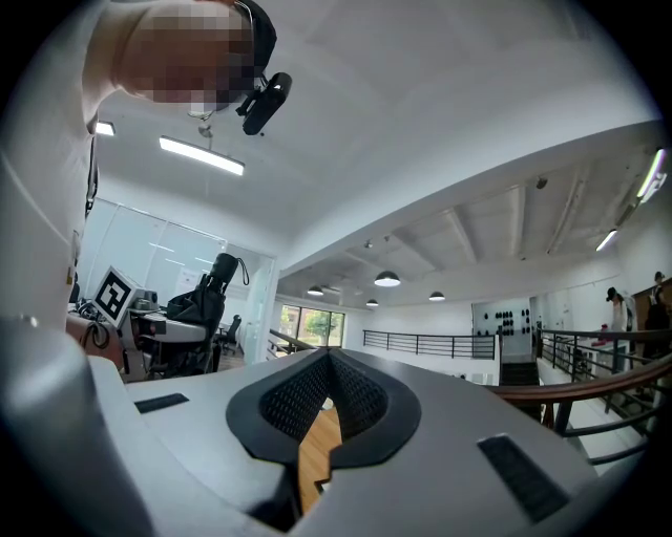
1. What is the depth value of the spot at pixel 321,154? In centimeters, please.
Roughly 228.5 cm from the viewpoint.
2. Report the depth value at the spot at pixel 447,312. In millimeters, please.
5594 mm.
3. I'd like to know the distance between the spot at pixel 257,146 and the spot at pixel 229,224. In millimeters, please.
They're about 1487 mm apart.
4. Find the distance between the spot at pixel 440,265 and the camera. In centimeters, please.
It's roughly 551.8 cm from the lens.
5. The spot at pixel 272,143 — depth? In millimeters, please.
Estimated at 2056 mm.
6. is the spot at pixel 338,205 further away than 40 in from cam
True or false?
True
